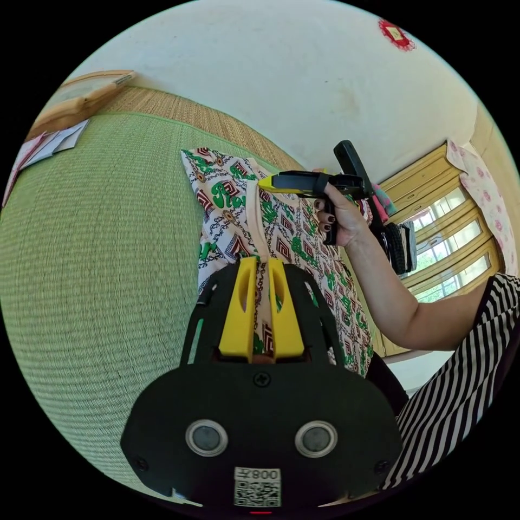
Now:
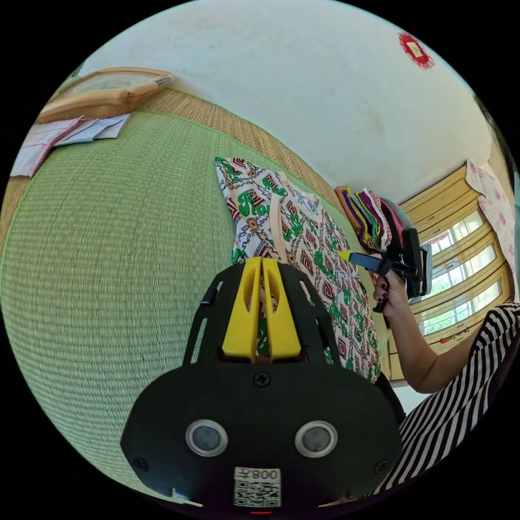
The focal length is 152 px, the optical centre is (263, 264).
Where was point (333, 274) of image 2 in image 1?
[314, 259]
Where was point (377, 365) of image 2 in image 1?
[369, 346]
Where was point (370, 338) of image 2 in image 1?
[359, 320]
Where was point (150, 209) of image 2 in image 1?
[107, 217]
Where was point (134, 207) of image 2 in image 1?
[90, 217]
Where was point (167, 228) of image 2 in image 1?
[124, 234]
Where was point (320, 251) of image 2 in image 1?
[298, 236]
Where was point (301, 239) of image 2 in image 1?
[276, 225]
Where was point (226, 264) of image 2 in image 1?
[192, 263]
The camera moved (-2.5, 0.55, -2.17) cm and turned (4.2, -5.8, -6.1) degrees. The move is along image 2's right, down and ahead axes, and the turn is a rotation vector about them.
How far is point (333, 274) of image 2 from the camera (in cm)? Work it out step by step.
Match in image 1: (314, 259)
Lens distortion: small
Corrected for the turn = (314, 259) rotated by (-4.2, 5.8, 6.1) degrees = (332, 277)
Parallax in y = 277 - 274 = 3 px, too small to triangulate
Depth ~ 49.9 cm
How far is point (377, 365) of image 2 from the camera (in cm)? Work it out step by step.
Match in image 1: (369, 346)
Lens distortion: too large to triangulate
Depth ~ 48.0 cm
